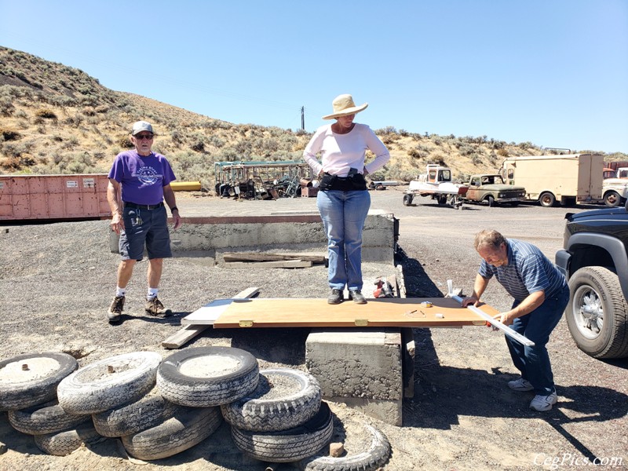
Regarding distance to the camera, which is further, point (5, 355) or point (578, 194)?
point (578, 194)

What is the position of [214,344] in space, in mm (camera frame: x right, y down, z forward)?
(-892, 976, 4434)

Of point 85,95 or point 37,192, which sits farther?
point 85,95

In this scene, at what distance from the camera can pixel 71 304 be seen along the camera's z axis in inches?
236

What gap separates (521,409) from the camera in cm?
392

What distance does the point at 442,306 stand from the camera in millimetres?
4324

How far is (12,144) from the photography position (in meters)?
30.7

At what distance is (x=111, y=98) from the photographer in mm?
50781

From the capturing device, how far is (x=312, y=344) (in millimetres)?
3750

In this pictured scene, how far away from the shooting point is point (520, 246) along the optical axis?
3760 mm

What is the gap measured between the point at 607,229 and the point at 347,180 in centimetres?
253

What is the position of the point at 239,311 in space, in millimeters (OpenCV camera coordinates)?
(-659, 666, 4344)

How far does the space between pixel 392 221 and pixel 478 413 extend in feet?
15.0

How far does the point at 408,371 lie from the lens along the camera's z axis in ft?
13.1

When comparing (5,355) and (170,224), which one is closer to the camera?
(5,355)

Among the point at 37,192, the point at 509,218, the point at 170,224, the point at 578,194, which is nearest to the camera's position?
the point at 170,224

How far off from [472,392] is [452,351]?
0.93 m

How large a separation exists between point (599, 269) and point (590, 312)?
443mm

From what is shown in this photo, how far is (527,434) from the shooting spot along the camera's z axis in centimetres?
355

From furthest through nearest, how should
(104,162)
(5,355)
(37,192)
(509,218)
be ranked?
(104,162) > (509,218) > (37,192) > (5,355)

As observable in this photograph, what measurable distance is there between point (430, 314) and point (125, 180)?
3.23 meters

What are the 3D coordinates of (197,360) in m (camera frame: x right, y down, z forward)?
(-0.83, 0.89, 3.52)

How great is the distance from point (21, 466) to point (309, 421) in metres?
1.86
